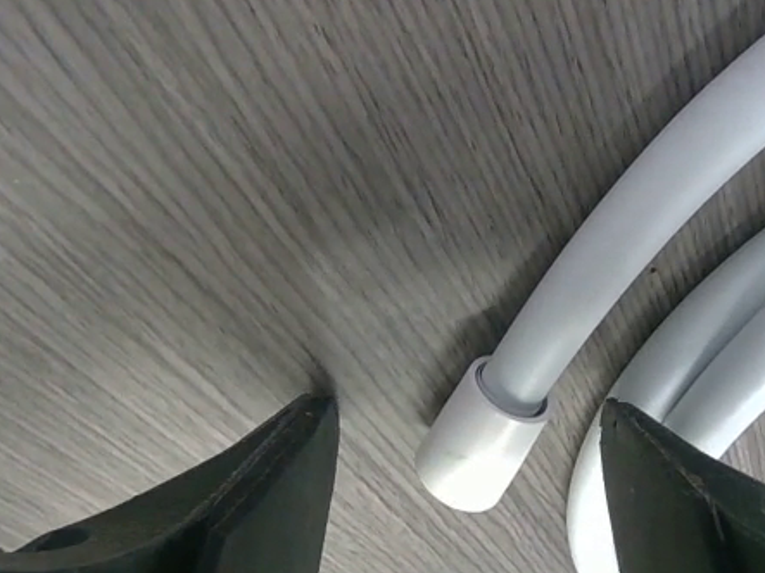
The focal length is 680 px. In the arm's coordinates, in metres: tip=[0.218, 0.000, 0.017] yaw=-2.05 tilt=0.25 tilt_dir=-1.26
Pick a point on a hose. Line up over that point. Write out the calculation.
Hose: pixel (707, 140)
Going straight down, the gripper lands at: (468, 416)
Gap right in the picture ~ 0.039 m
Gap up in the picture ~ 0.063 m
Picture right, in the arm's axes = (cos(yaw), sin(yaw)) = (cos(-2.05), sin(-2.05)) = (-0.461, -0.887)
Picture up, in the arm's axes = (-sin(yaw), cos(yaw)) = (0.887, -0.461)
Move = gap right * picture right + gap up * picture up = 0.039 * (-0.461, -0.887) + 0.063 * (0.887, -0.461) = (0.038, -0.064) m
New position = tip + move = (0.218, 0.000) + (0.038, -0.064) = (0.256, -0.064) m
Distance to move = sqrt(0.038**2 + (-0.064)**2) = 0.074 m
Lined up to begin with (within 0.02 m)? 0.074 >= 0.02, so no
